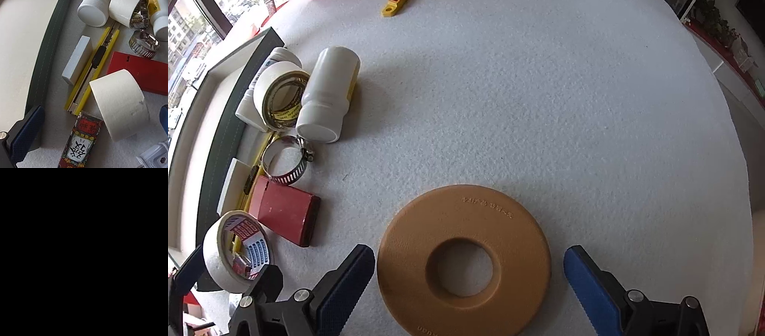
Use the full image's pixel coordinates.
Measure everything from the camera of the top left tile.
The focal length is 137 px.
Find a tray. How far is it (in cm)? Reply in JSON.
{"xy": [52, 39], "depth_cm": 14.6}
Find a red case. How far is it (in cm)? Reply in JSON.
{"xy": [147, 74], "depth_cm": 13.2}
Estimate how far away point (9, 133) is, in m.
0.06
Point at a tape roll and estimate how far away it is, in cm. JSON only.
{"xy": [120, 104], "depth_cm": 8.1}
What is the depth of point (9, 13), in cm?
19.8
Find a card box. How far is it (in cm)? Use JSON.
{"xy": [77, 147], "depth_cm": 10.5}
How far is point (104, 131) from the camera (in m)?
0.12
